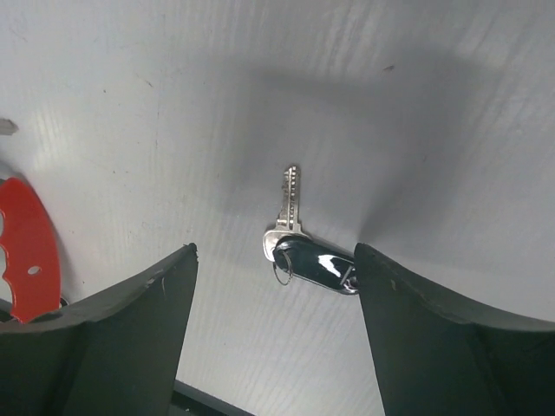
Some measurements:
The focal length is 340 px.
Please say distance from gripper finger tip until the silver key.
20 mm.

